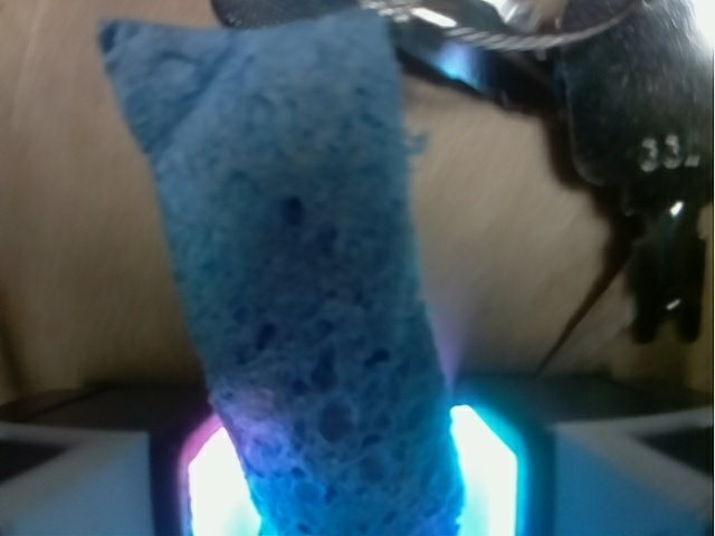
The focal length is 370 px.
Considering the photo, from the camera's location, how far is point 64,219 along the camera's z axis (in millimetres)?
49

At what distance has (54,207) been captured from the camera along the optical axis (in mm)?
48

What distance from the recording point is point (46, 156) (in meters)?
0.05

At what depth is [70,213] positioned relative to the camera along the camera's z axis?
0.160ft

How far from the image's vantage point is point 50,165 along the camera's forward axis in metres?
0.05
